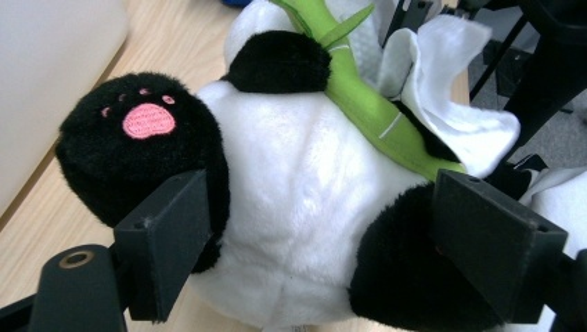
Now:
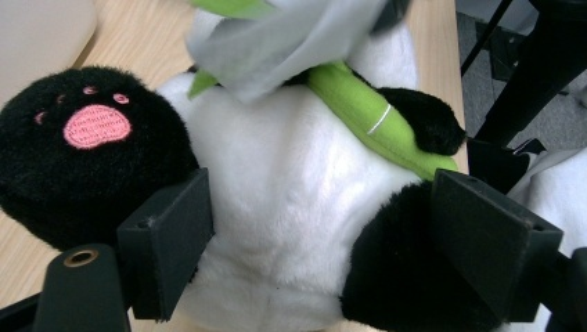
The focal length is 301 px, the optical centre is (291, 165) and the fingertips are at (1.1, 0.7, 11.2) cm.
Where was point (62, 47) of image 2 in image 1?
[99, 52]
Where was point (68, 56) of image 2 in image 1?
[102, 61]
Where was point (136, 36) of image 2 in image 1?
[163, 45]
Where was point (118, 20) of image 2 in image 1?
[146, 29]
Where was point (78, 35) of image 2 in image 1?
[112, 41]
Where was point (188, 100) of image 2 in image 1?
[222, 104]
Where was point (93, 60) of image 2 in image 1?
[123, 65]
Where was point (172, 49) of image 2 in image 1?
[196, 57]
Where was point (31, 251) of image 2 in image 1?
[76, 223]
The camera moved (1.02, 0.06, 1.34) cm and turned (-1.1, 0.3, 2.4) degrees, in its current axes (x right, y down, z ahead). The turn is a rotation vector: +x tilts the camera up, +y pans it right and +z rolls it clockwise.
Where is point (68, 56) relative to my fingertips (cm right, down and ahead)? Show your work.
In image 1: (102, 61)
Lens distortion: small
Without the rotation = (102, 61) rotated by (1.1, -0.3, -2.4) degrees = (94, 62)
Parallax in x = 94 - 68 = 26 px
Pixels from centre = 94 - 291 = -197 px
Depth = (focal length * move right - pixels from centre * move ahead) / parallax = (301 * 1.02 - (-197) * 1.34) / 26 = (307.02 - (-263.98)) / 26 = 571 / 26 = 22.0 cm
Right of the camera: about -16.5 cm
Down from the camera: about -8.1 cm
From the fingertips = (right, down, depth) - fingertips = (-16.5, -8.1, 22.0) - (1.1, 0.7, 11.2) = (-17.6, -8.8, 10.8) cm
Between the fingers? no
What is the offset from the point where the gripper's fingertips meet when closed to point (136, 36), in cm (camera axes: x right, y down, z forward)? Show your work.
In image 1: (163, 45)
Lens distortion: small
Without the rotation = (163, 45) rotated by (1.1, -0.3, -2.4) degrees = (155, 44)
Parallax in x = 155 - 136 = 19 px
Pixels from centre = 155 - 291 = -136 px
Depth = (focal length * move right - pixels from centre * move ahead) / parallax = (301 * 1.02 - (-136) * 1.34) / 19 = (307.02 - (-182.24)) / 19 = 489.26 / 19 = 25.8 cm
Right of the camera: about -13.5 cm
Down from the camera: about -11.1 cm
From the fingertips = (right, down, depth) - fingertips = (-13.5, -11.1, 25.8) - (1.1, 0.7, 11.2) = (-14.6, -11.8, 14.6) cm
Between the fingers? no
